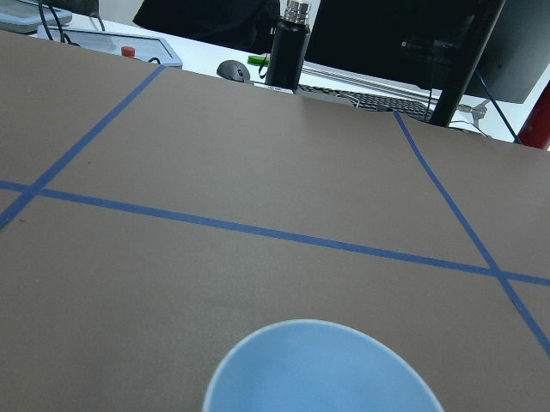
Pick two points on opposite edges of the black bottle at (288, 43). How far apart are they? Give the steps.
True size ≈ 6.5 cm
Edges: (273, 41), (306, 47)
Size in pixels = sqrt((306 - 273)^2 + (47 - 41)^2) = 34 px
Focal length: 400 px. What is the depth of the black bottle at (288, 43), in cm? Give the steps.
Depth = focal length * true size / size in pixels = 400 * 6.5 / 34 = 76.5 cm
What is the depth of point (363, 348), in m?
0.147
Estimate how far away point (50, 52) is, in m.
0.572
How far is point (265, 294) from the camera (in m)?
0.274
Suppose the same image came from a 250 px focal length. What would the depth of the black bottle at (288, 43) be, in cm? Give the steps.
Depth = focal length * true size / size in pixels = 250 * 6.5 / 34 = 47.8 cm
